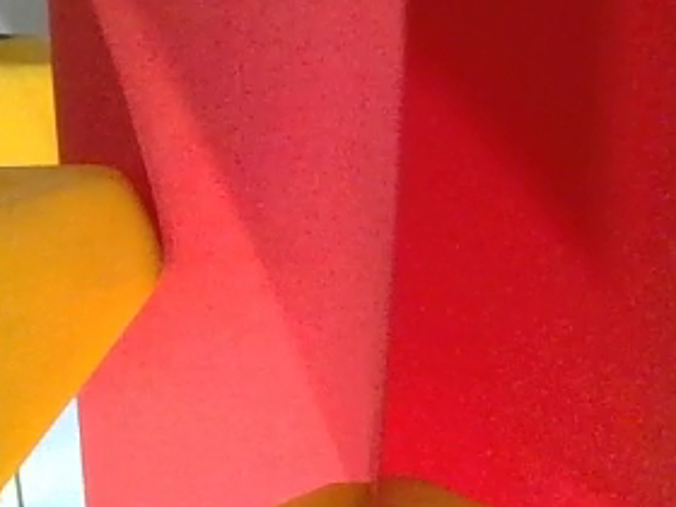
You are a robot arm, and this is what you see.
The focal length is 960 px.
The picture puts the point at (155, 54) at a depth of 10.8 cm.
From the viewpoint of this photo, the point at (599, 199) is 8.5 cm away.
The distance from the camera to the point at (20, 121) exceeds that to the point at (177, 196) by 4.2 cm.
The estimated depth of the point at (546, 317) from the camera is 8.8 cm.
The camera sees the point at (247, 435) at a depth of 10.9 cm.
Relative to the camera, the point at (206, 158) sits at a depth of 10.4 cm.
The direct distance between the point at (20, 121) and the point at (599, 199) works out to 10.1 cm.
